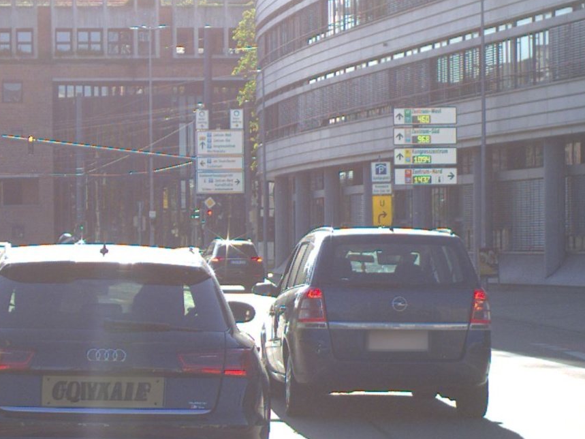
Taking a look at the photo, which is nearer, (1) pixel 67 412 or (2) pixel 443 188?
(1) pixel 67 412

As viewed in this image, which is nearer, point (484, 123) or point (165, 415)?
point (165, 415)

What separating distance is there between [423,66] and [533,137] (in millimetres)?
10804

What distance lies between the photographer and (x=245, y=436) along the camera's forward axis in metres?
11.5

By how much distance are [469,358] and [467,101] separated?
181ft

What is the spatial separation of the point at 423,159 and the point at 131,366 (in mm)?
55008

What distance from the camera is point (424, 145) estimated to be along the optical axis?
66288 mm

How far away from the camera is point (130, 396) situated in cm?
1145

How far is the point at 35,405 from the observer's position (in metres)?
11.5

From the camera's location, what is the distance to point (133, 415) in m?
11.6

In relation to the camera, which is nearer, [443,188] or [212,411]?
[212,411]

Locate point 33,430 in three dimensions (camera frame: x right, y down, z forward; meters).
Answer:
(-1.29, 1.04, 11.54)

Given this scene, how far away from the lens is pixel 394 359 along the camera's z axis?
1892 cm

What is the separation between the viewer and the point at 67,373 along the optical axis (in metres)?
11.6

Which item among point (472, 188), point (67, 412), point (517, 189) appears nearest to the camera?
point (67, 412)

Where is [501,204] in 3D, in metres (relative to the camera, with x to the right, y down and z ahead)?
(6.43, -0.47, 72.16)

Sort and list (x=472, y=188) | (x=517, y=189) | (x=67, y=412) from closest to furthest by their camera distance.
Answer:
(x=67, y=412) < (x=472, y=188) < (x=517, y=189)

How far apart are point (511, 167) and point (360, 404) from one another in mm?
52724

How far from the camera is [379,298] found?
1892 cm

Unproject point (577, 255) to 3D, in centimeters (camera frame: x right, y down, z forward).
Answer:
(805, 100, 6622)

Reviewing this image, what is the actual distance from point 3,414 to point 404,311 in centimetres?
782

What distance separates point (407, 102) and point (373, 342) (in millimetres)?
60924

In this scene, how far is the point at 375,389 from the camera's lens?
62.5ft
